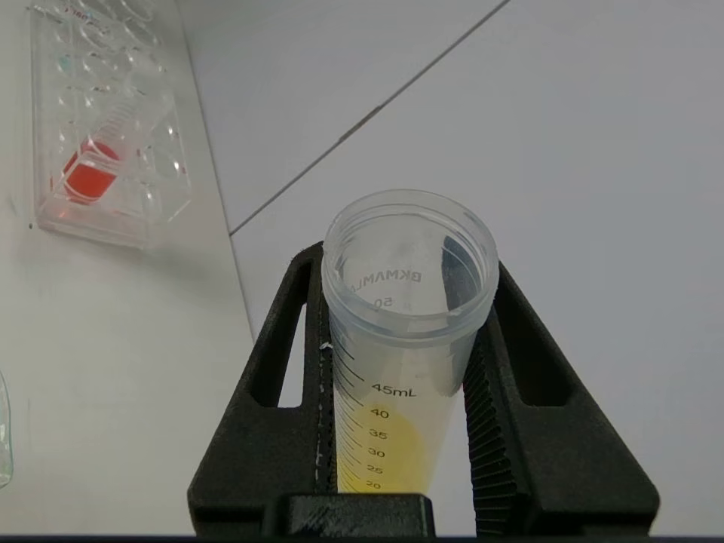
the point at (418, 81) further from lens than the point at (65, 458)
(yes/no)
Yes
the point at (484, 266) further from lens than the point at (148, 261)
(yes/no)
No
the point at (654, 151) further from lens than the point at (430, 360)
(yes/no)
Yes
